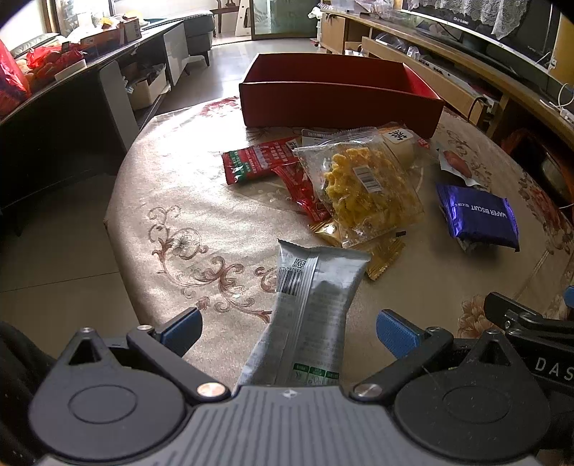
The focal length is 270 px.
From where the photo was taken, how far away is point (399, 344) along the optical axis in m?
0.104

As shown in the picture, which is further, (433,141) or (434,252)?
(433,141)

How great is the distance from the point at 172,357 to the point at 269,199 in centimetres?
21.0

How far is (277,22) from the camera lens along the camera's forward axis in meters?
1.961

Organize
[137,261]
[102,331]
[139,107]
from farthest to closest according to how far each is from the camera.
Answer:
[139,107] → [102,331] → [137,261]

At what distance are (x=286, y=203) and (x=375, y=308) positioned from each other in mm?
131

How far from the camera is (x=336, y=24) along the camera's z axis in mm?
1090

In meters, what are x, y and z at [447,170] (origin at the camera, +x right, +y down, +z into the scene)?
(0.184, -0.092, 0.262)

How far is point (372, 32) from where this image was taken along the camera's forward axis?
758 mm

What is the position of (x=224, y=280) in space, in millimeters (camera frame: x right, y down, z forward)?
(-53, 25, 213)

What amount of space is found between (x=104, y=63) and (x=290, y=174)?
0.526 m

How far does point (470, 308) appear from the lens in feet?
0.639

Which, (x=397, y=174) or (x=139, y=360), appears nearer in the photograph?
(x=139, y=360)

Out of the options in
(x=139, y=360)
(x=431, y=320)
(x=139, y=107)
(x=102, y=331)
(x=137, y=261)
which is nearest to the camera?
(x=139, y=360)

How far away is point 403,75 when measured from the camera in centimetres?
38.7

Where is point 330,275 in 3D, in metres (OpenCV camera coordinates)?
(0.028, 0.018, 0.180)

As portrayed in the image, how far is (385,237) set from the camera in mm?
226

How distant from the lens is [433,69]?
1.729 ft

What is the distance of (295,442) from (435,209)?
0.281 m

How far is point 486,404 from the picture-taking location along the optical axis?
4.4 centimetres

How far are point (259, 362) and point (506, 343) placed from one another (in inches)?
5.62

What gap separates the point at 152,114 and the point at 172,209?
71.1cm
